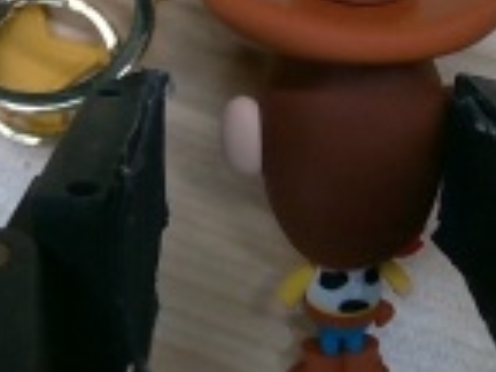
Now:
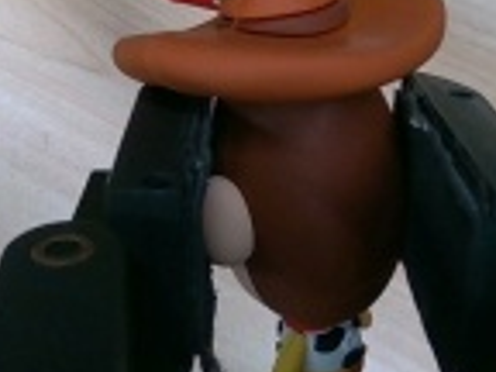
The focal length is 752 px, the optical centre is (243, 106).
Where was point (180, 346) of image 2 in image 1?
on the gripper
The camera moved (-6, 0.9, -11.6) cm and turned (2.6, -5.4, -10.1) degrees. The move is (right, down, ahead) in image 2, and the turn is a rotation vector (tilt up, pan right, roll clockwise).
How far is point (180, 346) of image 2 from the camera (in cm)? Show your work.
Match in image 1: it moves with the camera, so can't triangulate
Depth ~ 7.9 cm
